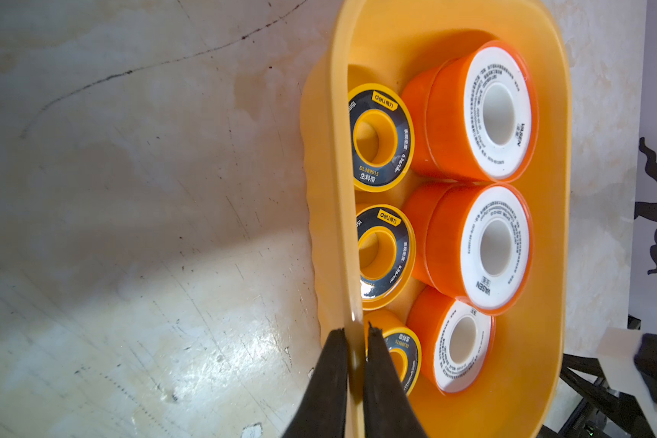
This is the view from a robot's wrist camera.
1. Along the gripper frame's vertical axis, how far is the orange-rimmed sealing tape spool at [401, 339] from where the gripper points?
down 5.5 centimeters
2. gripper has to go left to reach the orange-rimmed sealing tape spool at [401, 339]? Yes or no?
no
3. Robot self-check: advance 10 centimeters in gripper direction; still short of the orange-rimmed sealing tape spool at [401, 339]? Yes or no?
no
